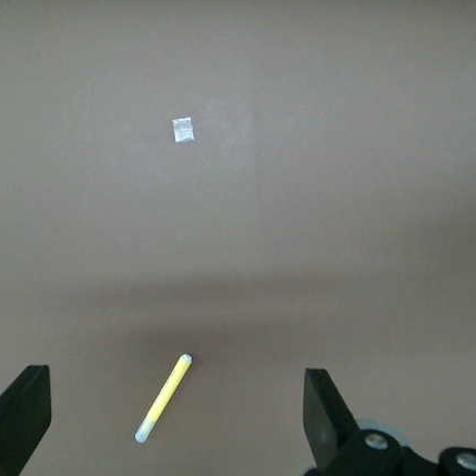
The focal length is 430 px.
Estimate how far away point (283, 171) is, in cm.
55.8
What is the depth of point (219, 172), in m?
0.56
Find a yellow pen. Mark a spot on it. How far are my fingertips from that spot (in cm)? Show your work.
Where the fingertips would meet: pixel (178, 377), depth ≈ 16.4 cm
Yellow pen: pixel (162, 398), depth ≈ 57.2 cm
Forward = object depth - fingertip depth = 57.2 - 16.4 = 40.8 cm
Right of the fingertips ≈ -4.7 cm
Down from the fingertips ≈ 18.4 cm
Straight-line distance = √(forward² + right² + down²) = √(40.8² + (-4.7)² + 18.4²) = 45.0 cm
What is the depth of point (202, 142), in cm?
55.6
